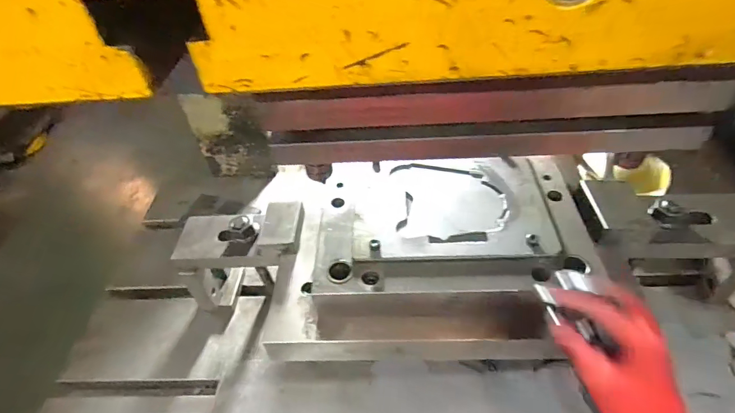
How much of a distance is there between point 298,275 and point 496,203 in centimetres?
26.8

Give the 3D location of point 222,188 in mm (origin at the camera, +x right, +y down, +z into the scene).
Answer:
(-318, -40, 905)

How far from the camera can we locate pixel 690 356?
0.54 m

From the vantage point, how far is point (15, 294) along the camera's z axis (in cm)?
207.0

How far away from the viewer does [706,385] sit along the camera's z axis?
50.9 cm

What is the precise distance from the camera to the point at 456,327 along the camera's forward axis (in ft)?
1.55

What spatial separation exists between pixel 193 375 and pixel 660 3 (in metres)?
0.66

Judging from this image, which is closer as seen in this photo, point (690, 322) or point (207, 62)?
point (207, 62)

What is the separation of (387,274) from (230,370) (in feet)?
0.99

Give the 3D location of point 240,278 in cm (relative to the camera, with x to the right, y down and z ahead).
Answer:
(-21.5, 12.1, 70.0)

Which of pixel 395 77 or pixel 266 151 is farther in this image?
pixel 266 151

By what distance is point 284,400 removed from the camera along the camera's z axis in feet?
1.78

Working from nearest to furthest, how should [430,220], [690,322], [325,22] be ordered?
[325,22]
[430,220]
[690,322]

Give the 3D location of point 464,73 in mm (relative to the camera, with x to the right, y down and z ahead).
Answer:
(38, -52, 163)

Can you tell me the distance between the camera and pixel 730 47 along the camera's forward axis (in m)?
0.15

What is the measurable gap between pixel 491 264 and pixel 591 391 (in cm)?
17.1

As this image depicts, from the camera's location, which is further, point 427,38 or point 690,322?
point 690,322

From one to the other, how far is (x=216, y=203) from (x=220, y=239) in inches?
13.60

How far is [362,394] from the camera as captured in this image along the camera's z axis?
0.54m

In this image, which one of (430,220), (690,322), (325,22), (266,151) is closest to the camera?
(325,22)

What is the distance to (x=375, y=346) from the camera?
472 millimetres

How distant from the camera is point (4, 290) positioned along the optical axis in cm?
203.0

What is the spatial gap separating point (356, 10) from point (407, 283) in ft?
1.15
